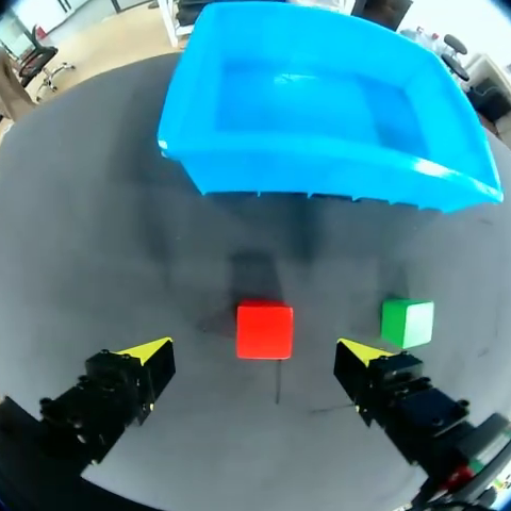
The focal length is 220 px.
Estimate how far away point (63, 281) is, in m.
0.135
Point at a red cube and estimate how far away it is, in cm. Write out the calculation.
Pixel: (264, 328)
Edges: (236, 330), (292, 330)
Apparent size = 292 - 236 = 56 px
True size ≈ 2.9 cm
Depth = focal length × true size / apparent size = 220 × 2.9 / 56 = 11.4 cm
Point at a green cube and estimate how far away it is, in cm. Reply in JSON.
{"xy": [408, 323], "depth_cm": 11.5}
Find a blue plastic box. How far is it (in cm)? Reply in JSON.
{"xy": [319, 116], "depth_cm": 14.8}
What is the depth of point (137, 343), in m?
0.135
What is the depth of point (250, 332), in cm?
11.3
